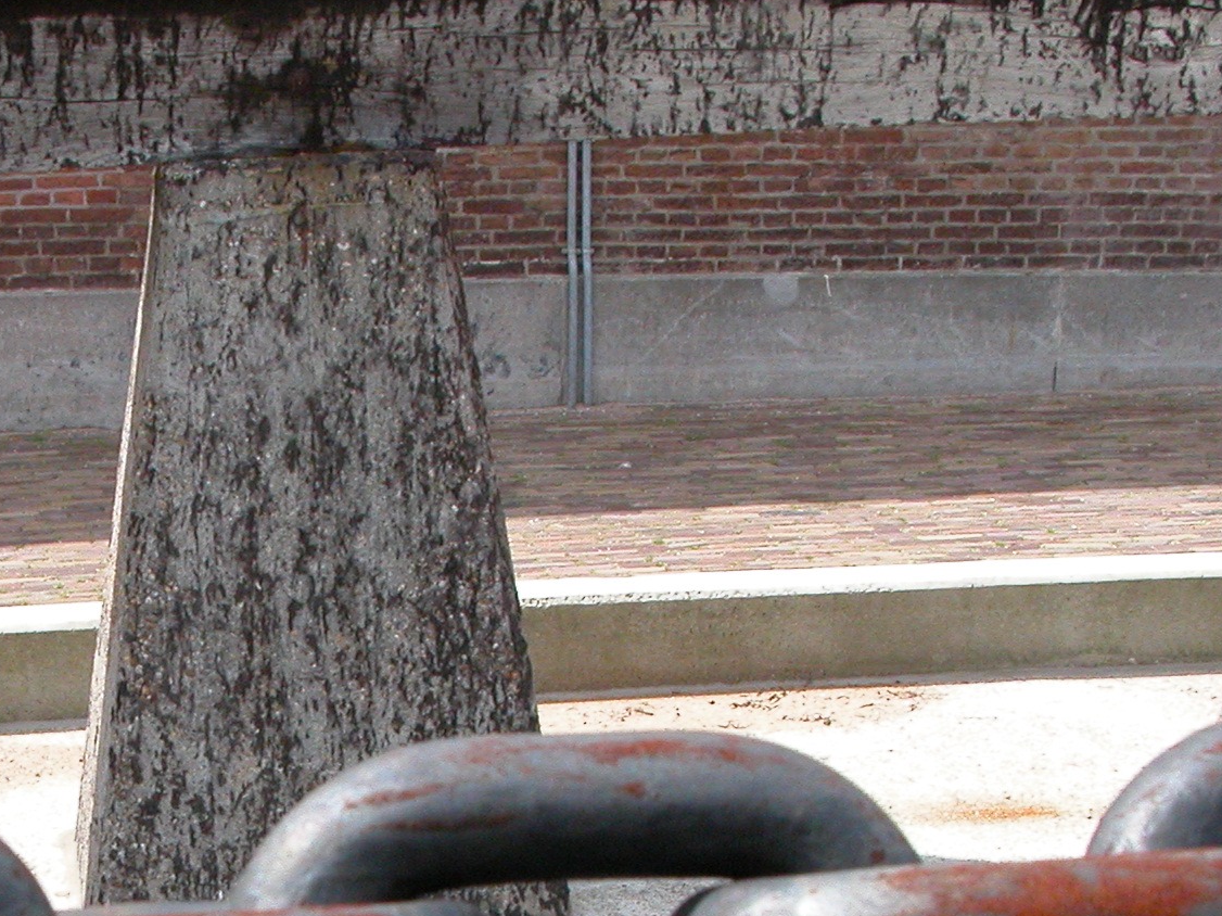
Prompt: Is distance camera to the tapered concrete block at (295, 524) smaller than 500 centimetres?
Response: yes

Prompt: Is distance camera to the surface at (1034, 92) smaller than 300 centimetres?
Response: yes

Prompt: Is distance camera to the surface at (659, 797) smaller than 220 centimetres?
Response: yes

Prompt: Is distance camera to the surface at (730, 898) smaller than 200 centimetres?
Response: yes

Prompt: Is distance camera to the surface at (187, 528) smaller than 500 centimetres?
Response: yes

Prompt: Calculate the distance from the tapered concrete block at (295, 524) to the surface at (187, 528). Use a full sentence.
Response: The vector from the tapered concrete block at (295, 524) to the surface at (187, 528) has a length of 7.6 centimetres.

